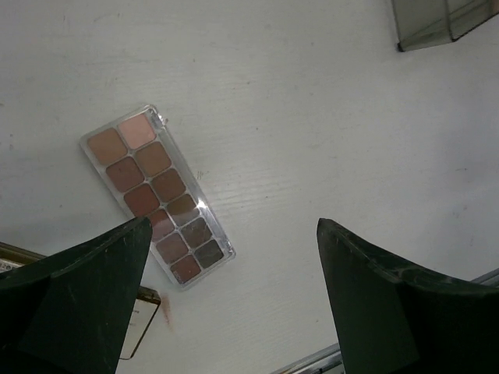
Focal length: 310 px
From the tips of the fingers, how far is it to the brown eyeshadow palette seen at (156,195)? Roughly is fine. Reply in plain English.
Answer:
9 cm in a straight line.
